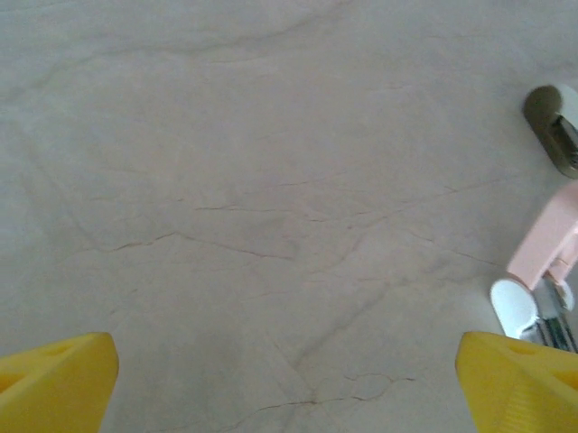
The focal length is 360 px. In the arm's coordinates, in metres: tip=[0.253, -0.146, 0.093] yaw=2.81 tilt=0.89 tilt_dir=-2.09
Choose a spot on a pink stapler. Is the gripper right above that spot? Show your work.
Pink stapler: pixel (549, 242)
Where the gripper would land: (248, 360)
Error right in the picture ≈ 0.130 m
Error up in the picture ≈ 0.048 m
Picture right, in the arm's axes = (cos(yaw), sin(yaw)) = (cos(2.81), sin(2.81)) = (-0.946, 0.326)
Picture up, in the arm's axes = (-sin(yaw), cos(yaw)) = (-0.326, -0.946)
Move = error right · picture right + error up · picture up = 0.130 · (-0.946, 0.326) + 0.048 · (-0.326, -0.946) = (-0.139, -0.003) m
Goal = tip + move = (0.253, -0.146) + (-0.139, -0.003) = (0.114, -0.149) m
Length of the move = √((-0.139)² + (-0.003)²) = 0.139 m
Lined up (within 0.02 m)? 0.139 ≥ 0.02, so no
